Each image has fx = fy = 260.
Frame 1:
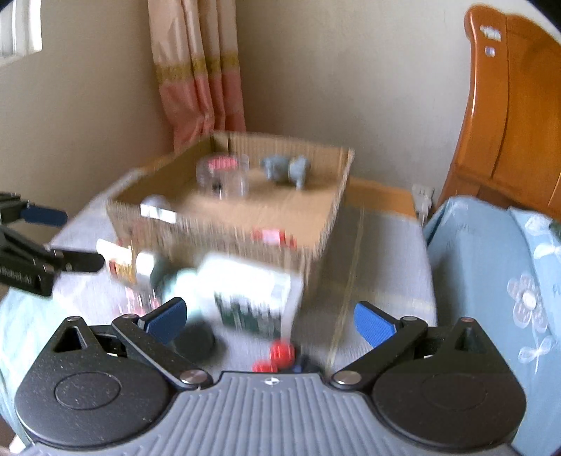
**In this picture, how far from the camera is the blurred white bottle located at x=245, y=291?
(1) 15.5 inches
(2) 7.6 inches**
2

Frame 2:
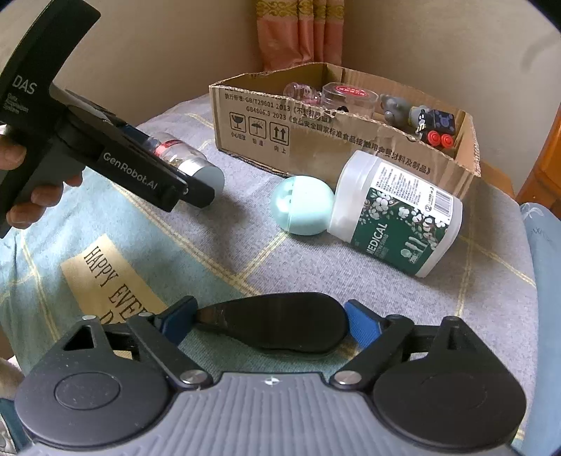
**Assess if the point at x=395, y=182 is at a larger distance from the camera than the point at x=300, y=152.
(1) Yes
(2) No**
2

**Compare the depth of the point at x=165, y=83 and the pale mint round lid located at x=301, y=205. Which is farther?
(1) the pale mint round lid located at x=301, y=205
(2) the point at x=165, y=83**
2

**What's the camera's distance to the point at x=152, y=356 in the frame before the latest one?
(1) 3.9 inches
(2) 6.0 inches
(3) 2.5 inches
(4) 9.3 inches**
3

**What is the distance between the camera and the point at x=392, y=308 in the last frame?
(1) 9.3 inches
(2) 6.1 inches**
2

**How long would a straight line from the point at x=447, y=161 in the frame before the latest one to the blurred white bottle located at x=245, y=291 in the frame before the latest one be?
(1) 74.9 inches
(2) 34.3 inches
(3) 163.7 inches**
2

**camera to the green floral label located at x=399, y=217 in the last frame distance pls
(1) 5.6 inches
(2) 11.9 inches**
1

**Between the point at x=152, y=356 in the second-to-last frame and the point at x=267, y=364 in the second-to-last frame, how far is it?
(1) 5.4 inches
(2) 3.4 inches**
1

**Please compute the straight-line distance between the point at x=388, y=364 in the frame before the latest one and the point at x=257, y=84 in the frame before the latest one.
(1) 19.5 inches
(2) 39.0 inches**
2

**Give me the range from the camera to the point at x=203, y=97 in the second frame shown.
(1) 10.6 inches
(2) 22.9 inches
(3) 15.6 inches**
3

